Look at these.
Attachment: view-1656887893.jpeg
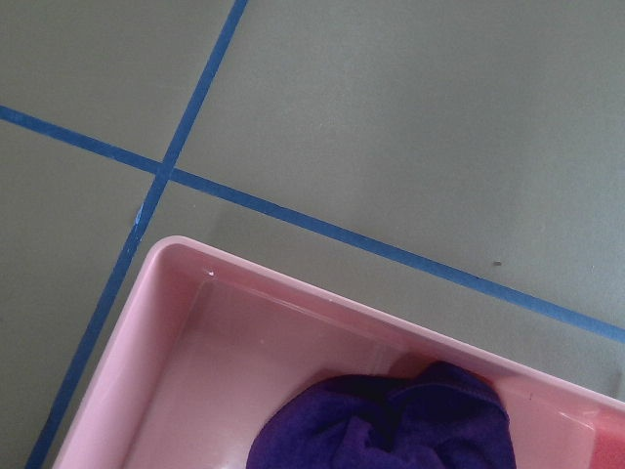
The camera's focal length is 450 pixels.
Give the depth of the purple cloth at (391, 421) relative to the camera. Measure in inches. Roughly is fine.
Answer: 12 inches.
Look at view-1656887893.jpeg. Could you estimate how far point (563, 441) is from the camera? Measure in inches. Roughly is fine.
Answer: 13 inches.
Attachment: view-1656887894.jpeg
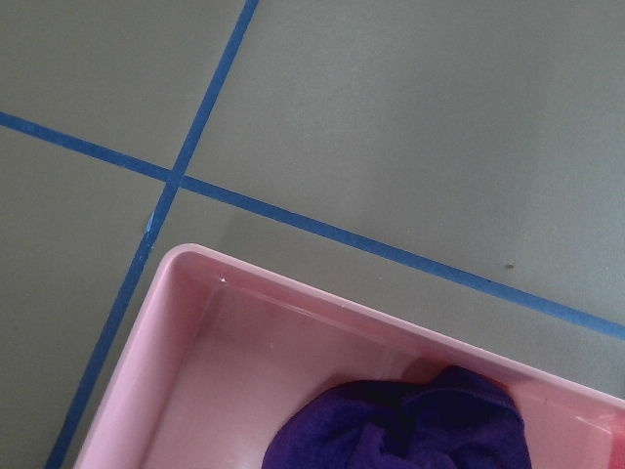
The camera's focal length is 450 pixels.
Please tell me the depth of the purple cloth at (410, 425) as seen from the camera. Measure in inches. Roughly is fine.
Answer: 12 inches.
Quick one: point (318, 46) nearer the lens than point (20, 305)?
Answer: No.
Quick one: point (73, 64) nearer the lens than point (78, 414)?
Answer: No.
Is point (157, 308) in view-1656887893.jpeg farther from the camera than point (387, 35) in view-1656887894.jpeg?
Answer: No.
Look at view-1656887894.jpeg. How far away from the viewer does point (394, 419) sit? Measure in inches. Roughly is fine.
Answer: 12 inches.
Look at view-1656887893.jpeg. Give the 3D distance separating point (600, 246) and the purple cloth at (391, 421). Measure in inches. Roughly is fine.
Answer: 8 inches.
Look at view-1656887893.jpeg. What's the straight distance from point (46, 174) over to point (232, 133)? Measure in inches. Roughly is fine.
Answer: 6 inches.
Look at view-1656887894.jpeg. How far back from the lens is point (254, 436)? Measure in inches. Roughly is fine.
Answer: 12 inches.
